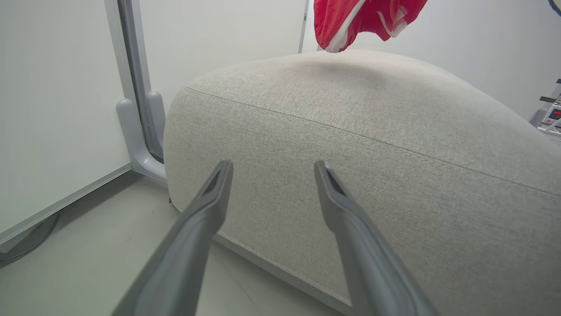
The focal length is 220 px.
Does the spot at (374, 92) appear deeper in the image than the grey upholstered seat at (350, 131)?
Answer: yep
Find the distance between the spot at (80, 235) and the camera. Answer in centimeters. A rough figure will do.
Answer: around 44 cm
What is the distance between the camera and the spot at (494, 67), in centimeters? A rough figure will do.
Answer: around 85 cm
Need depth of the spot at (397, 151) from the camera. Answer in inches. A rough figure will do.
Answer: around 8 in
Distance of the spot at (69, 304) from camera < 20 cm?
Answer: nope
